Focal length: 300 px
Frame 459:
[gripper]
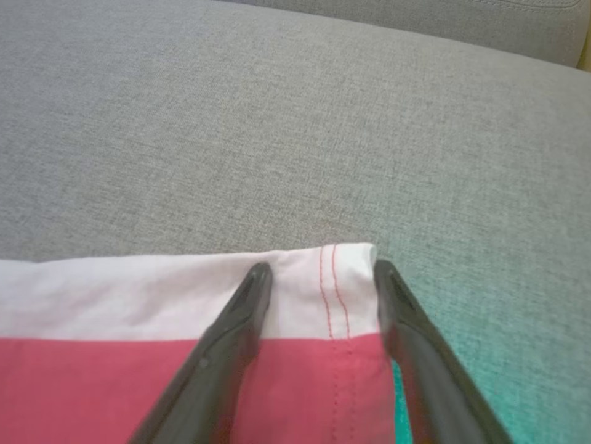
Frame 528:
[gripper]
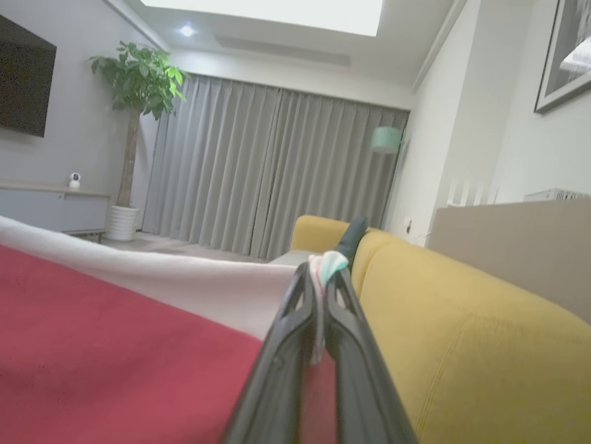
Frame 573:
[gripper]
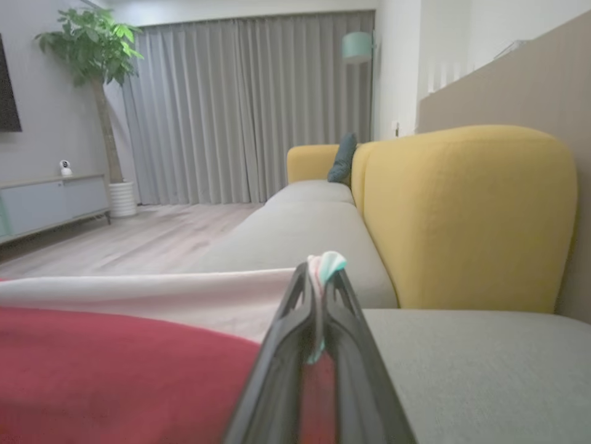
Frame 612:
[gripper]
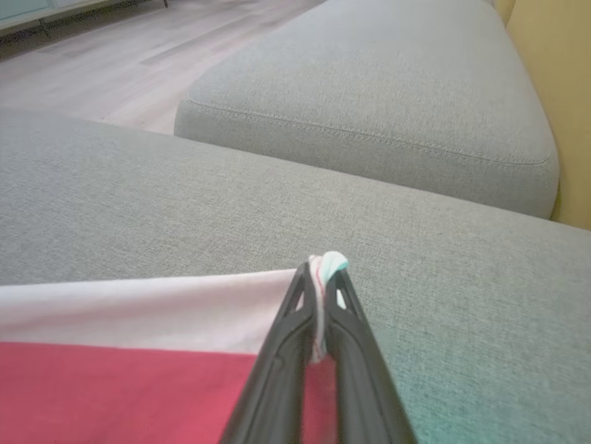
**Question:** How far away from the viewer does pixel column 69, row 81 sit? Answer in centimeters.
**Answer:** 149.9 centimeters

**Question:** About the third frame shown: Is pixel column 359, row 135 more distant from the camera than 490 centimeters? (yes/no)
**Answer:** No

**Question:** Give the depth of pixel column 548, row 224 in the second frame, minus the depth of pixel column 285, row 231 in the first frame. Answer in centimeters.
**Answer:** 57.3 centimeters

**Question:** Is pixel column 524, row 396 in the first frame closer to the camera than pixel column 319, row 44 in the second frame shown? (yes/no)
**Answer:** Yes

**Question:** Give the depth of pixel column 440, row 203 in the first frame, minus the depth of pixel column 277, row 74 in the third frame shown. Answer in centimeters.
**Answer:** -364.3 centimeters

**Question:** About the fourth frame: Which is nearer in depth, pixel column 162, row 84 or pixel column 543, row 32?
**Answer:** Pixel column 543, row 32

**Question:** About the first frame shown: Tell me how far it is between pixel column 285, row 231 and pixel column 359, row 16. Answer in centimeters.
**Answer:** 31.1 centimeters

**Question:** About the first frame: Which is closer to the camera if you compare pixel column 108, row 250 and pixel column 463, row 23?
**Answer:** Pixel column 108, row 250

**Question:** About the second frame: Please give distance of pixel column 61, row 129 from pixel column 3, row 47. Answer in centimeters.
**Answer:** 76.1 centimeters

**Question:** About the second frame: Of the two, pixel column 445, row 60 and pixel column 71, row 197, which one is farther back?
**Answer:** Pixel column 71, row 197

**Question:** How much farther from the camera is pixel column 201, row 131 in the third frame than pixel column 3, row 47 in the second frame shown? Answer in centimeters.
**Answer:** 183.0 centimeters

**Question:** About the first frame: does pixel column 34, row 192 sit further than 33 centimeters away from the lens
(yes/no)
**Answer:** No

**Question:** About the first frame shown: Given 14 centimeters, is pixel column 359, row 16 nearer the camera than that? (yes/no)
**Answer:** No

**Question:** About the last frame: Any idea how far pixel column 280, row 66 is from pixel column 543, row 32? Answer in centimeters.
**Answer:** 59.7 centimeters

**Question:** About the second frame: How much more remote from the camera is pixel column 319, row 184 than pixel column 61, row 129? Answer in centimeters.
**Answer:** 101.5 centimeters

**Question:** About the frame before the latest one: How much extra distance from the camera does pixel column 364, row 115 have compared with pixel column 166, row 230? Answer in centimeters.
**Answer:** 95.2 centimeters

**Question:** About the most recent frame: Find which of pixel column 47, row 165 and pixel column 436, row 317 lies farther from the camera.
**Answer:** Pixel column 47, row 165

